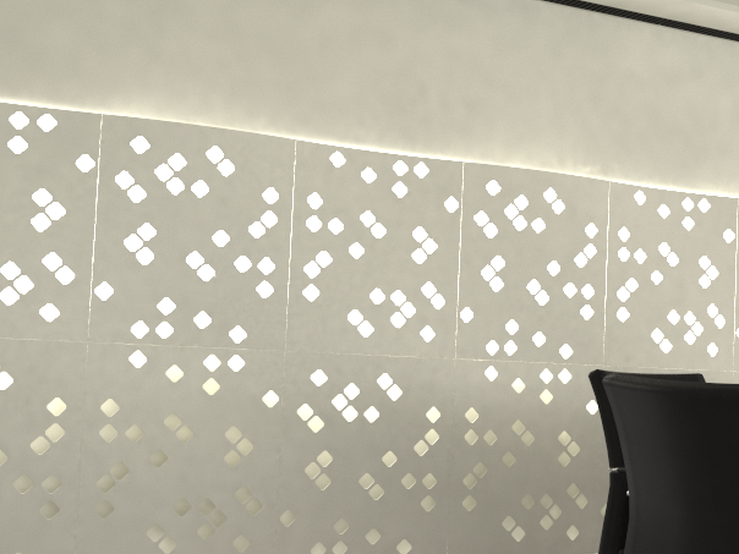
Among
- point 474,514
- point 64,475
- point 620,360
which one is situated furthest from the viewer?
point 620,360

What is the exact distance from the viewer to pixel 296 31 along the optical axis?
3.42 metres

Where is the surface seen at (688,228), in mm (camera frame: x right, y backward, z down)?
(1191, -4076, -183)

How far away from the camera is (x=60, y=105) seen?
122 inches

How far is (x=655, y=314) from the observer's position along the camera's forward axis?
3905 millimetres

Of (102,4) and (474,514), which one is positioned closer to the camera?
(102,4)

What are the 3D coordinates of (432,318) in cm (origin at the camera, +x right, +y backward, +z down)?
(20, -351, 13)

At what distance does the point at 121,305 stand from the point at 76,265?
0.56 feet

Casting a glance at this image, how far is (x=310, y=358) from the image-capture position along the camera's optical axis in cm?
332

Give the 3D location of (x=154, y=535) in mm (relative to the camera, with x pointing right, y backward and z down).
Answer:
(-630, -3166, 757)

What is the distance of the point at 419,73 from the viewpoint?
361 centimetres

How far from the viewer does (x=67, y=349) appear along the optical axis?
3015mm

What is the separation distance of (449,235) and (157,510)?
128cm

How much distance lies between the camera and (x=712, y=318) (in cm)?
402

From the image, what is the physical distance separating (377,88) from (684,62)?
1.30 metres

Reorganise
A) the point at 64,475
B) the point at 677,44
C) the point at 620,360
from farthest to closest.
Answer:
the point at 677,44 > the point at 620,360 > the point at 64,475

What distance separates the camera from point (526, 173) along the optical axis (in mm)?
3675

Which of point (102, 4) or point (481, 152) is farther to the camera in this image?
point (481, 152)

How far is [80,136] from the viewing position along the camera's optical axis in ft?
10.1

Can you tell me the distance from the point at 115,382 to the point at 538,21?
1.93m

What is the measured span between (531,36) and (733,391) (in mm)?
2427

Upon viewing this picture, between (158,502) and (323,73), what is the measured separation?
55.8 inches

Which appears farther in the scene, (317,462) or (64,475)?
(317,462)
